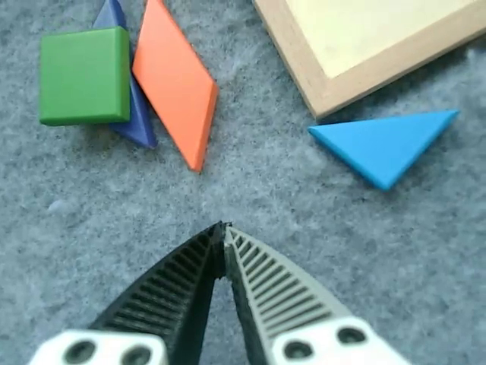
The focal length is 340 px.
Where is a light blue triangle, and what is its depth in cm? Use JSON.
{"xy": [383, 141], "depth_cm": 11.3}
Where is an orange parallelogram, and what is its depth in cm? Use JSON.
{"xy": [175, 80], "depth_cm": 12.9}
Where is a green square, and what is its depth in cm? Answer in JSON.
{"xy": [84, 74], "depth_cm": 12.7}
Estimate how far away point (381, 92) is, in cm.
12.2
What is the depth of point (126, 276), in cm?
13.8
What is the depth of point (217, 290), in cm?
13.1
